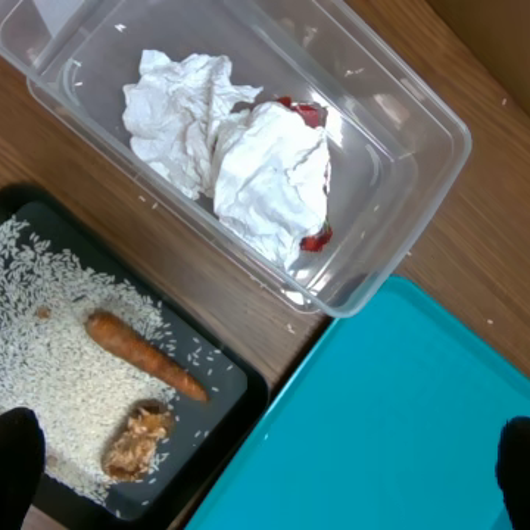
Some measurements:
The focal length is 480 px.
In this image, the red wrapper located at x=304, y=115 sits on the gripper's right.
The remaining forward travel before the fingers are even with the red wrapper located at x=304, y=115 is 0.344 meters.
